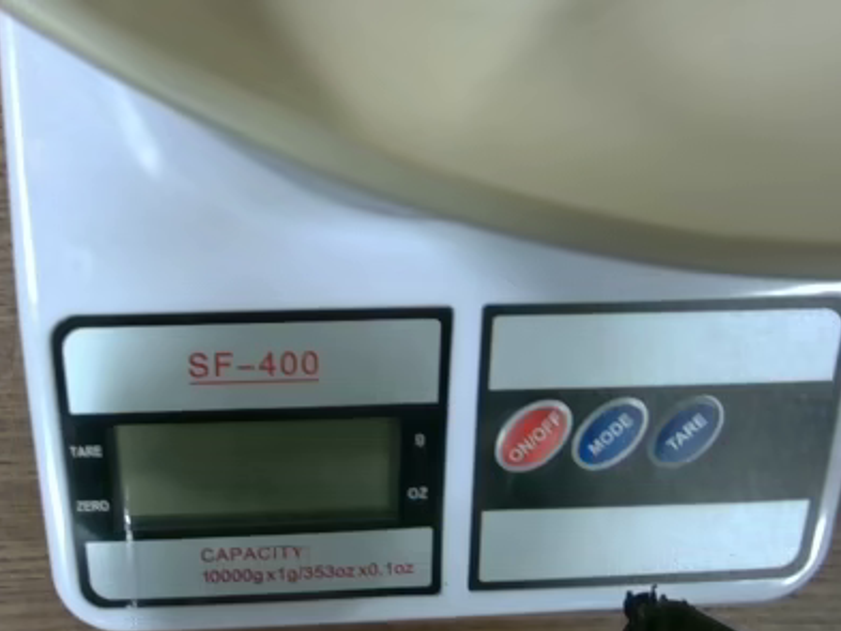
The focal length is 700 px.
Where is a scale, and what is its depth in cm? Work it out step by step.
Position in the image: (396, 416)
Edges: (19, 311), (821, 558)
Apparent span = √((821 - 19)² + (558 - 311)²) = 839 px
Actual span ≈ 15.8 cm
Depth = focal length · actual span / apparent span = 700 · 15.8 / 839 = 13.2 cm
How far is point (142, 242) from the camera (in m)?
0.114
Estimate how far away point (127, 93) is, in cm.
11.1
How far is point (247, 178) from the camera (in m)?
0.113
